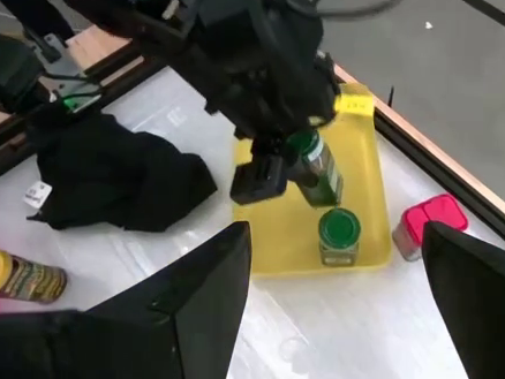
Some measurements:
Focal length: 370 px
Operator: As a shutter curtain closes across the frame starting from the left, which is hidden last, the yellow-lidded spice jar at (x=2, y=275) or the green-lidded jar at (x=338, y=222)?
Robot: the green-lidded jar
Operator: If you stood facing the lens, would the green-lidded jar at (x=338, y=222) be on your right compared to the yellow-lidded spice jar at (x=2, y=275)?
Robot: no
